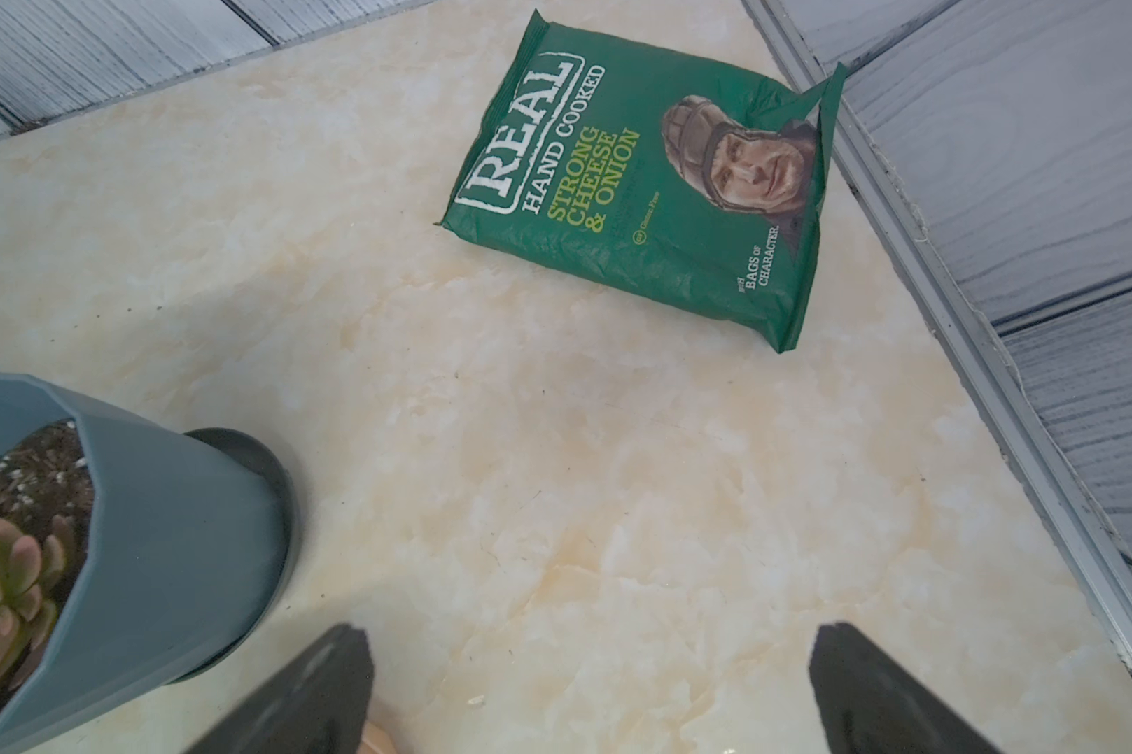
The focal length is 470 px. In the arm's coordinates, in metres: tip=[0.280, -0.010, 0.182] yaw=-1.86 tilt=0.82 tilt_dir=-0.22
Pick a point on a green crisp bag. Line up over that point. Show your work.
Green crisp bag: pixel (647, 166)
Spot straight below the gripper: (620, 566)
Error right in the picture ≈ 0.023 m
Error up in the picture ≈ 0.228 m
Picture right, in the arm's axes = (cos(yaw), sin(yaw)) = (cos(-1.86), sin(-1.86)) = (-0.285, -0.958)
Picture up, in the arm's axes = (-sin(yaw), cos(yaw)) = (0.958, -0.285)
Move = error right · picture right + error up · picture up = 0.023 · (-0.285, -0.958) + 0.228 · (0.958, -0.285) = (0.212, -0.087) m
New position = tip + move = (0.280, -0.010) + (0.212, -0.087) = (0.492, -0.097) m
Distance to move = √(0.212² + (-0.087)²) = 0.229 m
Lined up to begin with (within 0.02 m)? 0.229 ≥ 0.02, so no
